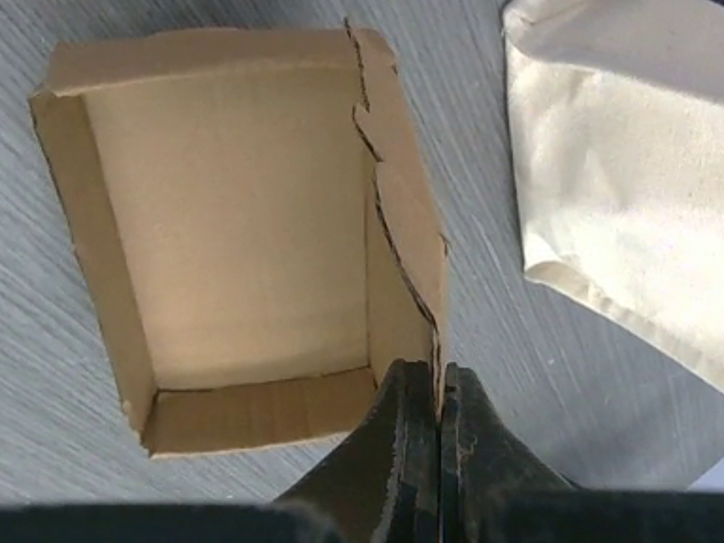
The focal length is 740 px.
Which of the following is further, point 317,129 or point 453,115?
point 453,115

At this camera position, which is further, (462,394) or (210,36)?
(210,36)

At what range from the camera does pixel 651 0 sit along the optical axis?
10.55 inches

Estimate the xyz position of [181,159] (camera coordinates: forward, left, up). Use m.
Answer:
(0.216, 0.050, 0.031)

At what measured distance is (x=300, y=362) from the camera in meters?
0.263

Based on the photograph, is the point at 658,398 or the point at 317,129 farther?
the point at 658,398

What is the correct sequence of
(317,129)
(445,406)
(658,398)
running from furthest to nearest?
(658,398), (317,129), (445,406)

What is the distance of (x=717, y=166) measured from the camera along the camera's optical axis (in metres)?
0.246

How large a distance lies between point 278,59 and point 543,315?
0.273m

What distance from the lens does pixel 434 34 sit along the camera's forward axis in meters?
0.276

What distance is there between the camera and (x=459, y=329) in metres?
0.382

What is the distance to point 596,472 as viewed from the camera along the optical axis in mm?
571

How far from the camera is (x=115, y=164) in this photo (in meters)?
0.214

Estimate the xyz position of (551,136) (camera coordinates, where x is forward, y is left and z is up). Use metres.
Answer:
(0.296, -0.077, 0.055)

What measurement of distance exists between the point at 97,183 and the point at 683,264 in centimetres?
21.3

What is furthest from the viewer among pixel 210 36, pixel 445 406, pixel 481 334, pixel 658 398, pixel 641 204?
pixel 658 398

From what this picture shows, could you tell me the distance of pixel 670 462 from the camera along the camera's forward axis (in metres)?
0.641

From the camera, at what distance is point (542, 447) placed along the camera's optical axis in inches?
19.68

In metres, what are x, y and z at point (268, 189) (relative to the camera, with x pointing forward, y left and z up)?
(0.225, 0.027, 0.024)

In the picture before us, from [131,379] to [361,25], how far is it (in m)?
0.141

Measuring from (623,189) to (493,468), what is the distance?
0.699 ft

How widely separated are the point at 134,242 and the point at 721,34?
0.672ft

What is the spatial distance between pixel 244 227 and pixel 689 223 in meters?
0.160
